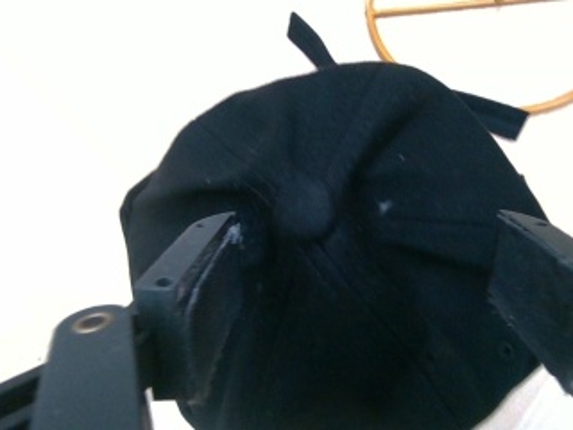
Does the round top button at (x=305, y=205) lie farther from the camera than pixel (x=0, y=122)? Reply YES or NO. NO
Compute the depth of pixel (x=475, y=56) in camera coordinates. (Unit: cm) 22.0 cm
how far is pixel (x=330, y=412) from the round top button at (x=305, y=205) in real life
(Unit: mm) 75 mm
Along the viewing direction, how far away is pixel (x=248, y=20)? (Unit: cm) 26.0 cm
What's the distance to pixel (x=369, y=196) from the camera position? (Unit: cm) 11.0 cm
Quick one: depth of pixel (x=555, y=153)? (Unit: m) 0.197 m
